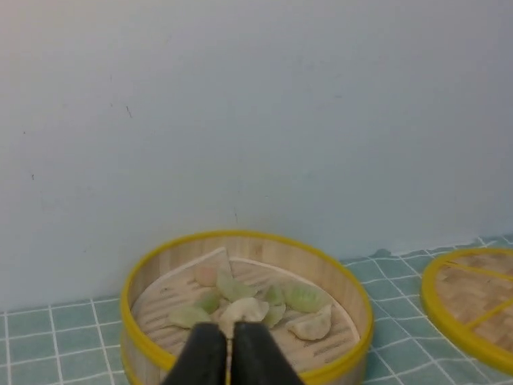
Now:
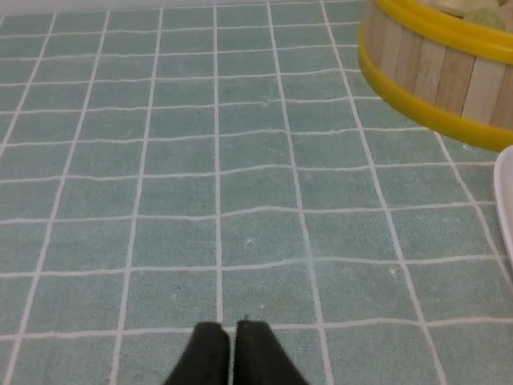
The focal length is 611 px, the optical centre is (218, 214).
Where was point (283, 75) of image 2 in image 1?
[66, 383]
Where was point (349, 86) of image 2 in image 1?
out of view
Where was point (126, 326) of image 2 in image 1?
out of view
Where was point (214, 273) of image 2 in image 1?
out of view
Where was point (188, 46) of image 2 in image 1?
out of view
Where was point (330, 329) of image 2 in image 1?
out of view
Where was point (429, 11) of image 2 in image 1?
[160, 352]
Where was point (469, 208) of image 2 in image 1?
out of view
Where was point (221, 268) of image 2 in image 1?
out of view
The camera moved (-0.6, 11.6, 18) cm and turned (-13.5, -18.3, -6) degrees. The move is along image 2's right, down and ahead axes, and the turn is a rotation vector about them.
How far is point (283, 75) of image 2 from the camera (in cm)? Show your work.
In image 1: (66, 383)
Lens distortion: small
With the camera's turn undone = (66, 383) rotated by (13.5, 18.3, 6) degrees = (258, 226)
Shift in y = 226 - 75 = 151 px
Pixels from centre = 226 - 214 = 12 px
Depth = (focal length · move down - pixels from centre · move ahead) / shift = (611 · 11.6 - 12 · 18) / 151 = (7087.6 - 216) / 151 = 6871.6 / 151 = 45.5 cm
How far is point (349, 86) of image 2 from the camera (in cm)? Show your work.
In image 1: out of view, so can't triangulate
Depth ≈ 44.5 cm
